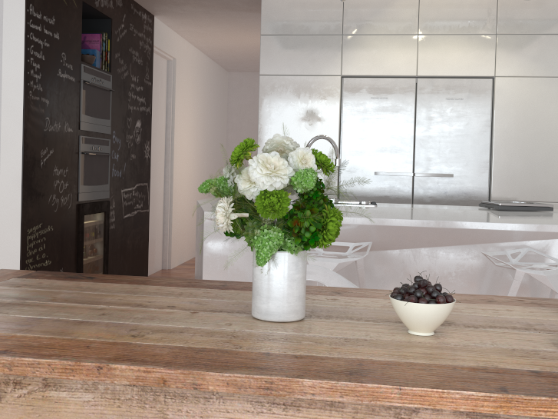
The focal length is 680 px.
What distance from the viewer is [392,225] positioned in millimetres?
3311

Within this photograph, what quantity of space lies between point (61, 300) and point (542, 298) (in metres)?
1.38

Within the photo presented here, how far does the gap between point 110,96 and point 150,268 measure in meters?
2.15

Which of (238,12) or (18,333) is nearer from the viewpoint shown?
(18,333)

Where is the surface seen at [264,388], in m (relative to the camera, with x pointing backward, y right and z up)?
(-1.19, -0.03, -0.31)

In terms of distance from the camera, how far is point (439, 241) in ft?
11.0

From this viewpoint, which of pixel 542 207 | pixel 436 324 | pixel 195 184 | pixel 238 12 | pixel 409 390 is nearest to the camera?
pixel 409 390

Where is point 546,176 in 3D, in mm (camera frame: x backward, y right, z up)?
(-5059, 1957, 244)

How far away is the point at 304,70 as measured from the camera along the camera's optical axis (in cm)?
522

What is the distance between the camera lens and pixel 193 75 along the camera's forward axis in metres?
7.87

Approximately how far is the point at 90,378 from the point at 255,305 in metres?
0.50

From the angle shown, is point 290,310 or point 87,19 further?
point 87,19

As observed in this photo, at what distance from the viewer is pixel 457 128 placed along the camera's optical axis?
513 centimetres

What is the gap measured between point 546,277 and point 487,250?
466 millimetres

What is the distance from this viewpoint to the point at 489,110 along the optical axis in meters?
5.09

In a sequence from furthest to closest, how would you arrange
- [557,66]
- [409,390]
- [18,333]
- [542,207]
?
1. [557,66]
2. [542,207]
3. [18,333]
4. [409,390]

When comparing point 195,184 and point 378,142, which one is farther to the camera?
point 195,184

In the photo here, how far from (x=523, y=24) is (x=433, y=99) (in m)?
0.84

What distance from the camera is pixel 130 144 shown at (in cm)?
578

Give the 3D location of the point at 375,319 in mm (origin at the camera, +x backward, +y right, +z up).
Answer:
(-1685, 236, -268)

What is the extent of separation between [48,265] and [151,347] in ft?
10.6

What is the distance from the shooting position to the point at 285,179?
1550 millimetres

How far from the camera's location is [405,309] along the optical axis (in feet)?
4.94
